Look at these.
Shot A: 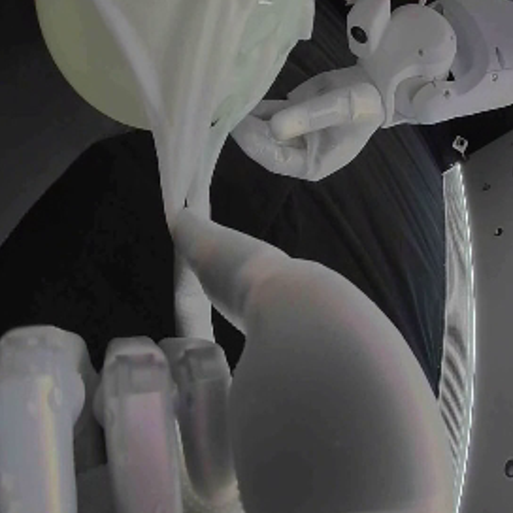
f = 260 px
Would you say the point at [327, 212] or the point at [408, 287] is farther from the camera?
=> the point at [408, 287]
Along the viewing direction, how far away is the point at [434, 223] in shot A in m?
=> approx. 1.76 m
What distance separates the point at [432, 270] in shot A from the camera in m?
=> approx. 1.51 m
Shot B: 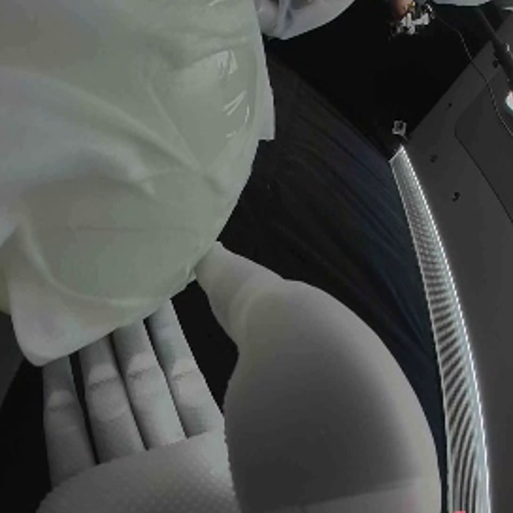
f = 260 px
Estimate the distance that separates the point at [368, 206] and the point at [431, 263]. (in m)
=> approx. 0.59 m
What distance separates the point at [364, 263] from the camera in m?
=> approx. 1.31 m
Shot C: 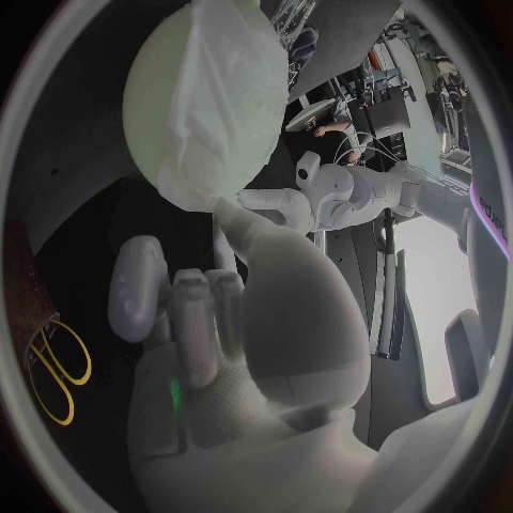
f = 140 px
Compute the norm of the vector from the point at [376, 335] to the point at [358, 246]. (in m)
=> approx. 1.81 m
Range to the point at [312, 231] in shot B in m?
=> approx. 1.19 m
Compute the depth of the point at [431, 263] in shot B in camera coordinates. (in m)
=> approx. 1.66 m
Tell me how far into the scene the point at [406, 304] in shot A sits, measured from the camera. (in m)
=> approx. 1.20 m
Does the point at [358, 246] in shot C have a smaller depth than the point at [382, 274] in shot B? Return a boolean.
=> false
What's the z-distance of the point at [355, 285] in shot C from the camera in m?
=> approx. 1.49 m
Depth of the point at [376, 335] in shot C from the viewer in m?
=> approx. 0.41 m
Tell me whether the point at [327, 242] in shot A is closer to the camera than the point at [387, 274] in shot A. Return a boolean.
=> true
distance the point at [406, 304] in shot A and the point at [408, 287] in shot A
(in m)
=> approx. 0.09 m
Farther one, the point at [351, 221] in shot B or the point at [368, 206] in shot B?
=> the point at [368, 206] in shot B
